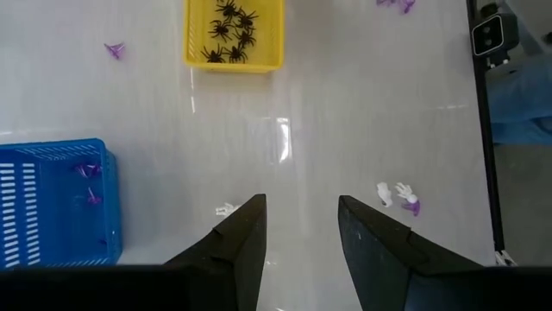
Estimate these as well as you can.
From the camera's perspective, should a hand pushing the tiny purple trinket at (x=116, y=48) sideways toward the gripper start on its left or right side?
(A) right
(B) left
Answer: B
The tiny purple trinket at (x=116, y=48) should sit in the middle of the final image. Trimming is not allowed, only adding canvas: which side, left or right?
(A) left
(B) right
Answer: A
